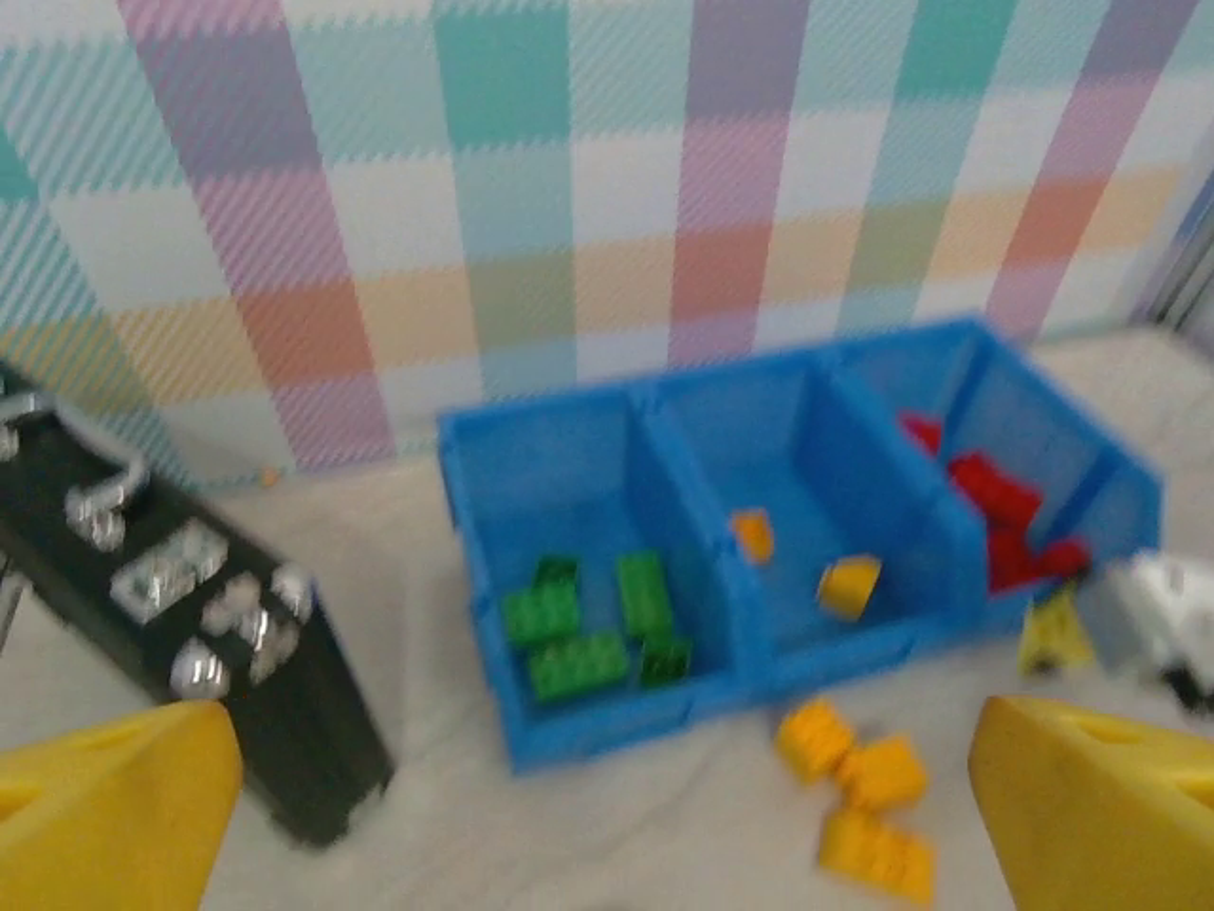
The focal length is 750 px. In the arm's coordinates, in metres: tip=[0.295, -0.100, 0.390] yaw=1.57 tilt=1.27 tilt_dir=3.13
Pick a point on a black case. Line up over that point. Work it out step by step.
Black case: at (190, 627)
Where the gripper would land: below the image
Error right in the image: about -0.158 m
Error up in the image: about 0.125 m
Image right, in the arm's axes = (cos(yaw), sin(yaw)) = (cos(1.57), sin(1.57)) = (0.001, 1.000)
Image up, in the arm's axes = (-sin(yaw), cos(yaw)) = (-1.000, 0.001)
Move = error right * image right + error up * image up = -0.158 * (0.001, 1.000) + 0.125 * (-1.000, 0.001) = (-0.125, -0.158) m
Goal = tip + move = (0.295, -0.100) + (-0.125, -0.158) = (0.170, -0.258) m
Length of the move = sqrt((-0.125)^2 + (-0.158)^2) = 0.201 m
Lined up already (within 0.02 m)? 0.201 >= 0.02, so no
